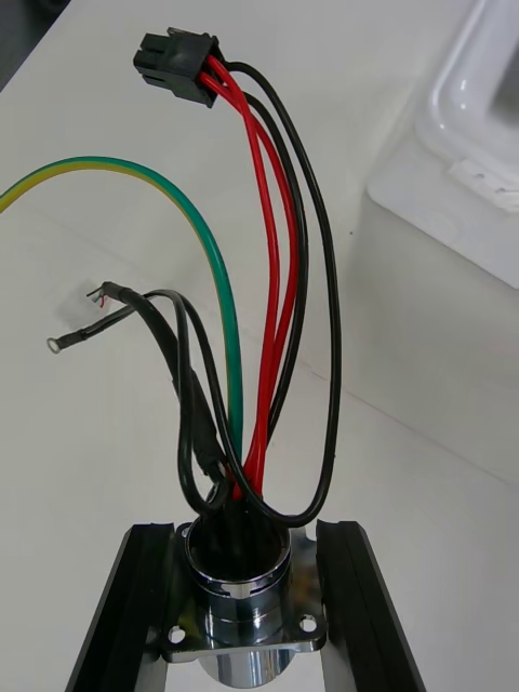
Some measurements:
Estimate the camera's range to the harness socket near column 240, row 619.
roughly 8 centimetres
Who is nearer to the camera, the point at column 28, row 124 or the point at column 448, row 128?
the point at column 448, row 128
Say the depth of the point at column 410, row 406.
roughly 30 centimetres
How much distance lies between the point at column 28, row 124 and the harness socket near column 240, row 619, point to point?
roughly 32 centimetres
Give me the depth of the point at column 467, row 523.
roughly 29 centimetres
Camera distance of the point at column 130, row 487?
roughly 26 centimetres
Where along the depth axis is the point at column 81, row 611, counting from the camera?
roughly 25 centimetres
